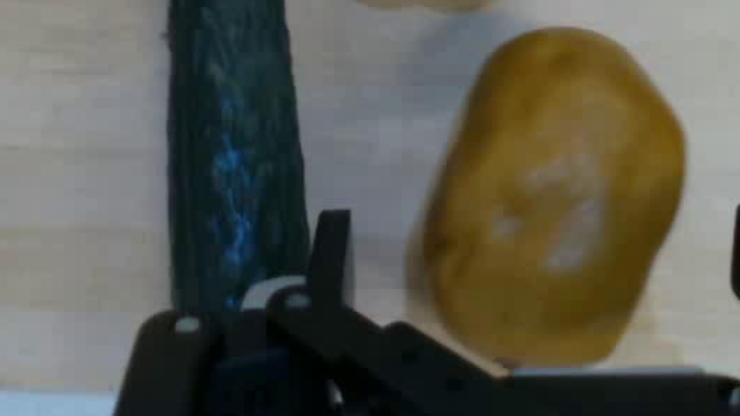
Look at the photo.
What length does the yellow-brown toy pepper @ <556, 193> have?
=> 8.8 centimeters
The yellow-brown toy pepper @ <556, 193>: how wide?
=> 5.7 centimeters
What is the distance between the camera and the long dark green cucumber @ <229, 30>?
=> 23.9 centimeters
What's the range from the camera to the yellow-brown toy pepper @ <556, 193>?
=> 20.5 centimeters
